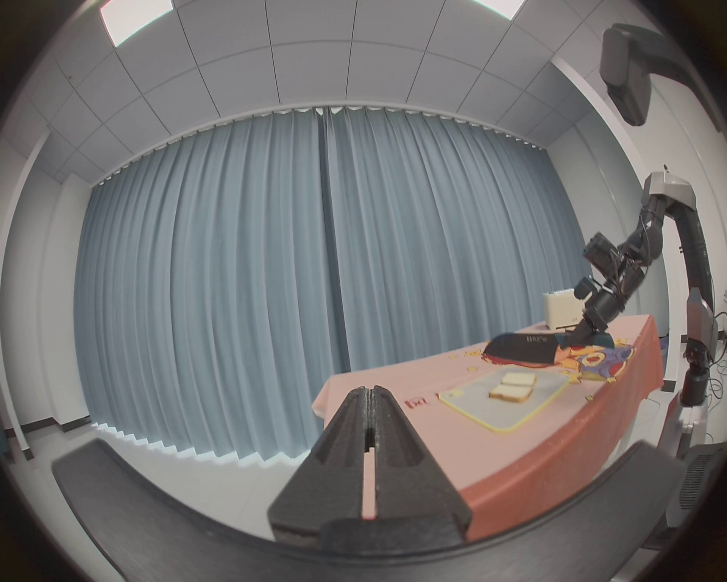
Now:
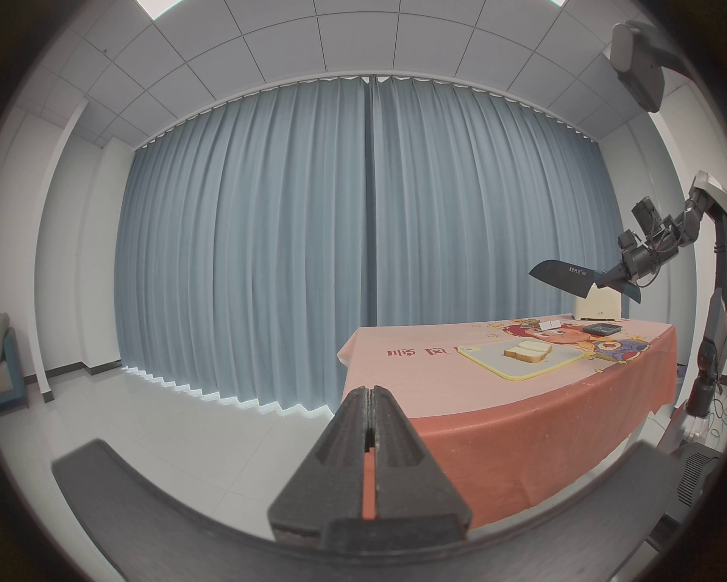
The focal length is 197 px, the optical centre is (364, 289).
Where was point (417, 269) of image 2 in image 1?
[384, 299]
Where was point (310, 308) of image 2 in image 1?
[278, 353]
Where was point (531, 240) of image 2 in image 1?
[493, 254]
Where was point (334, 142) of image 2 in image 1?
[289, 176]
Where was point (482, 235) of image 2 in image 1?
[445, 257]
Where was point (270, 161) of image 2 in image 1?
[225, 198]
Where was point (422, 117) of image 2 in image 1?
[376, 145]
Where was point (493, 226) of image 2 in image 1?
[455, 246]
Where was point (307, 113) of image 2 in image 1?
[261, 146]
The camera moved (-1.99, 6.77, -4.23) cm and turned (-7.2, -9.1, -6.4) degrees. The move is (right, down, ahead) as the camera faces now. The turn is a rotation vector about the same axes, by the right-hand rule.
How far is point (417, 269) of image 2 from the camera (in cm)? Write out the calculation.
Match in image 1: (384, 299)
Lens distortion: small
With the camera's turn undone = (384, 299) rotated by (7.2, 9.1, 6.4) degrees = (417, 278)
Shift in y = 278 - 269 = 9 px, too small to triangulate
Depth by eye ~ 126.1 cm
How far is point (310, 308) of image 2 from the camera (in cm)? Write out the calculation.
Match in image 1: (278, 353)
Lens distortion: small
With the camera's turn undone = (278, 353) rotated by (7.2, 9.1, 6.4) degrees = (310, 316)
Shift in y = 316 - 308 = 8 px, too small to triangulate
Depth by eye ~ 128.6 cm
